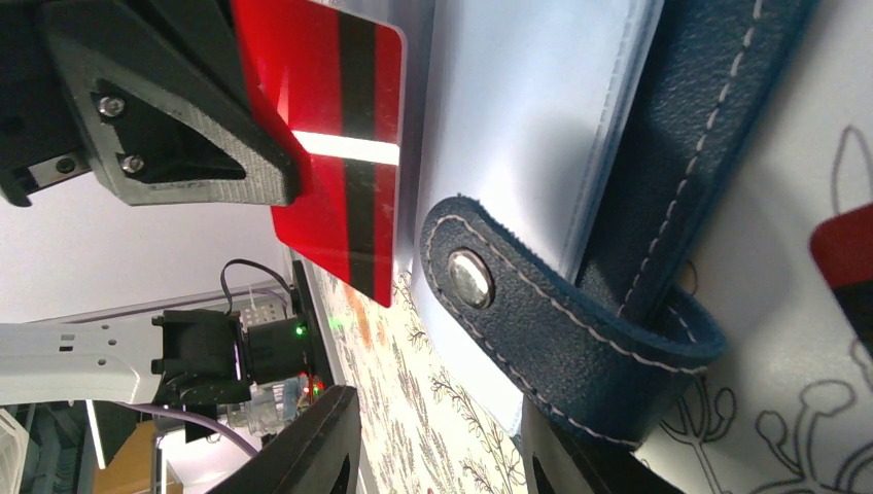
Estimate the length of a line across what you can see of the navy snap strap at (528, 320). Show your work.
Physical size ≈ 4.1 cm
Edge pixels: (425, 275), (683, 387)
Apparent size = √((683 − 425)² + (387 − 275)²) = 281 px
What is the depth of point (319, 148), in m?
0.119
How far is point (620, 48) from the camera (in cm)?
5.6
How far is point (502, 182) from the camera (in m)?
0.082
